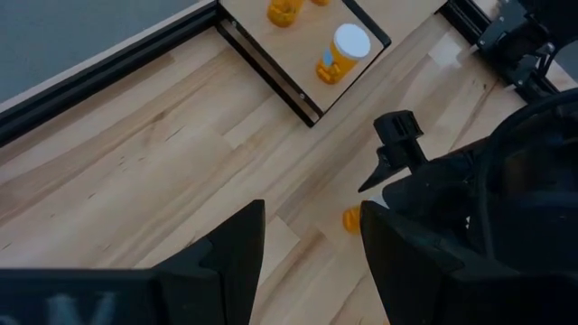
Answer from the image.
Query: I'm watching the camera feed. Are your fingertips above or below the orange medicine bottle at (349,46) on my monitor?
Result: Below.
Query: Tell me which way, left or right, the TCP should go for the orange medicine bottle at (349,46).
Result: Right.
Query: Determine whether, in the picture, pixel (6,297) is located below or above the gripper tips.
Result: Below.
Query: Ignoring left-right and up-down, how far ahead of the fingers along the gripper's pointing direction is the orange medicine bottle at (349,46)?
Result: 26.0 cm.
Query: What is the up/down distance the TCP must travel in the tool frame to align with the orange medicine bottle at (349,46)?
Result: Up by 7.0 cm.
